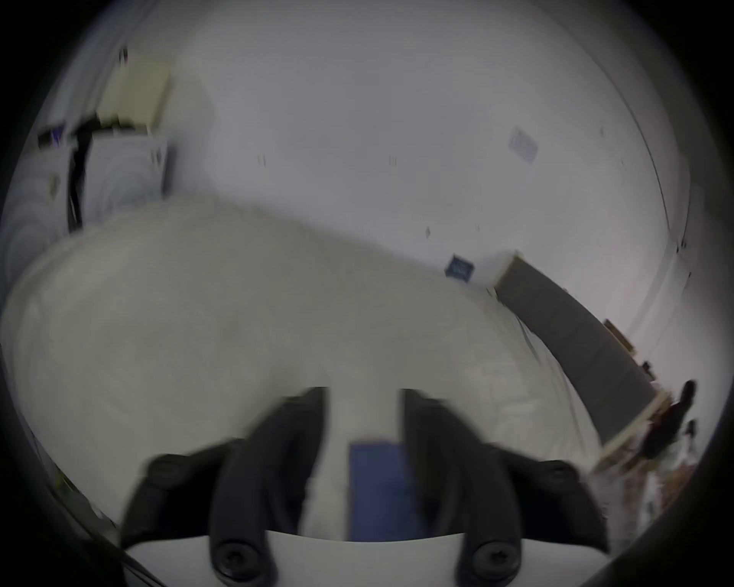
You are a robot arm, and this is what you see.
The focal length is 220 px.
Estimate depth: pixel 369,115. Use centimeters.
79.0 centimeters
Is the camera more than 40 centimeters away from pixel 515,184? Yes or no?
yes
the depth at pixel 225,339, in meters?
0.345 meters
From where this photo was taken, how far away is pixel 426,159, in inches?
35.5 inches
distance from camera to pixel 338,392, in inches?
14.3 inches
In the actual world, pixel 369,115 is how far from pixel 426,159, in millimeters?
347 millimeters
